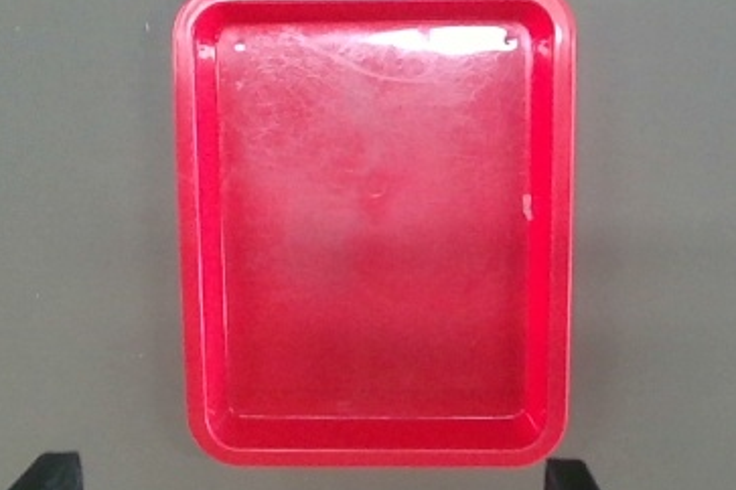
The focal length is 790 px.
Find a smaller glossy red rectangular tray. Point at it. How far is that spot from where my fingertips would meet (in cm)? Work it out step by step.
Where the fingertips would meet: at (322, 476), depth ≈ 16.4 cm
Smaller glossy red rectangular tray: at (380, 219), depth ≈ 55.7 cm
Forward = object depth - fingertip depth = 55.7 - 16.4 = 39.3 cm
Right of the fingertips ≈ 1.5 cm
Down from the fingertips ≈ -4.0 cm
Total distance = sqrt(forward^2 + right^2 + down^2) = sqrt(39.3^2 + 1.5^2 + (-4.0)^2) = 39.5 cm
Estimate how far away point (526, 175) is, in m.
0.550
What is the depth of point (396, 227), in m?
0.557
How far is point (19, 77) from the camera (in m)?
0.555
